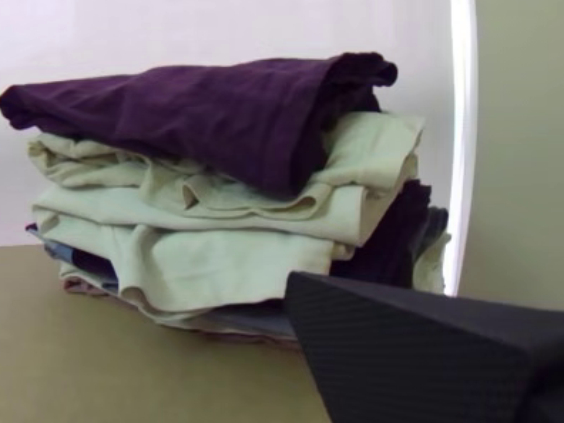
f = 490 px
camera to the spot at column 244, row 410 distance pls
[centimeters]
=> Close to 28.2 cm.
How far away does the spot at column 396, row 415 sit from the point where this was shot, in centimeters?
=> About 7.4 cm.
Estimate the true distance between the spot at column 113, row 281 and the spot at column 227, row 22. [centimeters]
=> About 38.5 cm.
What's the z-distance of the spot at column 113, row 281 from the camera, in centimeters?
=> Looks like 37.7 cm.
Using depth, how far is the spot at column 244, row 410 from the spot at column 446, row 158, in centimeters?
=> Around 61.6 cm, point to point.
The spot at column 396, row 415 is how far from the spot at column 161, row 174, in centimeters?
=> Around 27.9 cm, point to point.
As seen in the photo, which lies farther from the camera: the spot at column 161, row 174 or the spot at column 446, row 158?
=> The spot at column 446, row 158 is the farther one.
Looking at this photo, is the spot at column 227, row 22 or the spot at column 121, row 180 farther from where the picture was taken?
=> The spot at column 227, row 22 lies farther out.
